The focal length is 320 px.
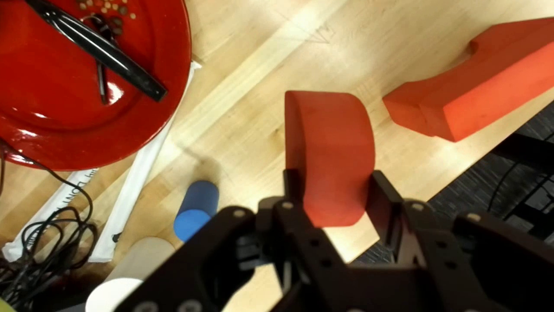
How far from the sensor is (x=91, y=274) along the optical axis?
40.0 cm

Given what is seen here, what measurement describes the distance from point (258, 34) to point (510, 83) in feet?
0.784

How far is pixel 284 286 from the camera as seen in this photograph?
107mm

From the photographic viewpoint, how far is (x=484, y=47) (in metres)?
0.330

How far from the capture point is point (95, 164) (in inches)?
13.11

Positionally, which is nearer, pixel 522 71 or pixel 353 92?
pixel 522 71

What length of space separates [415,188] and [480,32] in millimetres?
199

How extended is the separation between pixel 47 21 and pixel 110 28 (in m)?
0.051

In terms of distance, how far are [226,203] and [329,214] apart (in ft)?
0.815

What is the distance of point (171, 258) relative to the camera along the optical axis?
0.093 metres

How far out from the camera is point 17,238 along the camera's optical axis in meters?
0.370

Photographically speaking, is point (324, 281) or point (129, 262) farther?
point (129, 262)

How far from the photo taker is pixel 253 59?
1.147 ft

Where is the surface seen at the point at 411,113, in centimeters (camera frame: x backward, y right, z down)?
(-32.6, 13.7, -4.4)

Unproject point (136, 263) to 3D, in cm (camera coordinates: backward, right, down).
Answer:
(-34.7, -15.4, 11.7)

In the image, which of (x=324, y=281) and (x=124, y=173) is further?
(x=124, y=173)

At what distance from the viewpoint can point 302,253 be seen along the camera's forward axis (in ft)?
0.294

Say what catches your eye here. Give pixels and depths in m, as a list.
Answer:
- red plate (43, 95): 0.331 m
- red arch (475, 82): 0.270 m
- blue cylinder (196, 210): 0.309 m
- tabletop (242, 108): 0.363 m
- red curved block (337, 139): 0.160 m
